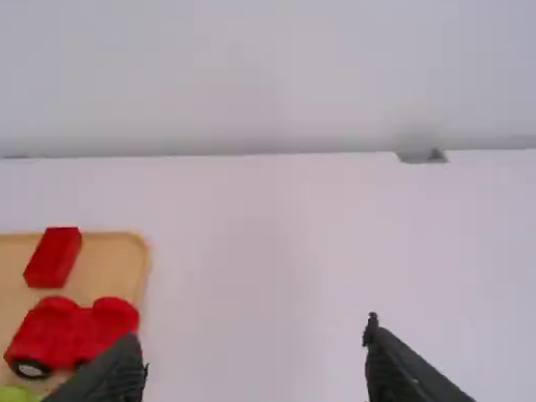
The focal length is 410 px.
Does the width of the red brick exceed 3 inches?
No
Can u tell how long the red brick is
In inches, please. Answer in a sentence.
It's 3 inches long.
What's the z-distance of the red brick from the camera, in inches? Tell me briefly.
Close to 15 inches.
